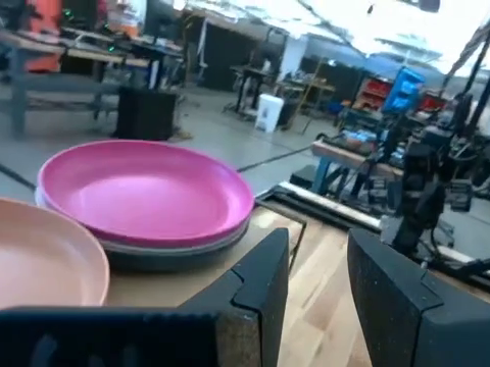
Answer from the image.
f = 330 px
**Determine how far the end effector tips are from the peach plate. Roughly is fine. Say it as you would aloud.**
Twenty-four centimetres.

